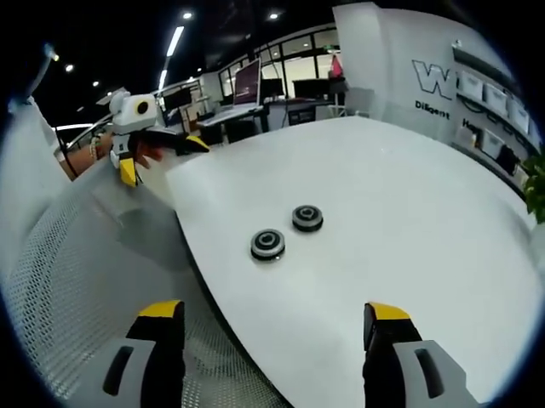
**Question:** If I'm looking through this camera, how far away is the spot at [177, 138]? Give it in inches.
**Answer:** 9.9 in

**Question:** If I'm looking through this camera, how far away is the spot at [248, 276]? Give it in inches.
**Answer:** 8.0 in

**Question:** If I'm looking through this camera, how far away is the spot at [329, 350]? Give it in inches.
**Answer:** 5.0 in

**Question:** If I'm looking through this camera, how far away is the spot at [286, 317]? Give it in inches.
**Answer:** 6.4 in

